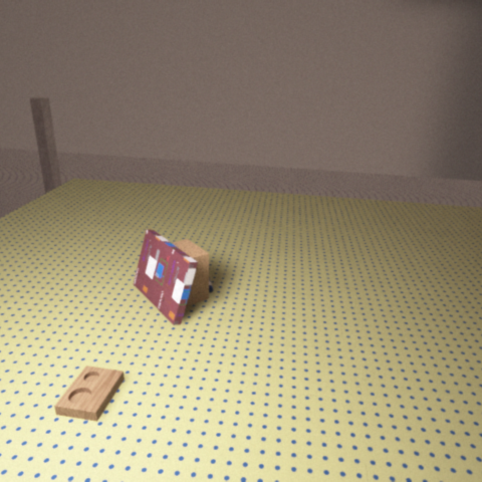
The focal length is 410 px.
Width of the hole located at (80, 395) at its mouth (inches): 0.9
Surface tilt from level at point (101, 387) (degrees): 0
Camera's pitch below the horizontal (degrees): 24
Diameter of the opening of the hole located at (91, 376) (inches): 0.7
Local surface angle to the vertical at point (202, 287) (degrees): 0
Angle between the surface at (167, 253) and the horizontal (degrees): 71
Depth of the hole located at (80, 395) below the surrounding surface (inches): 0.3
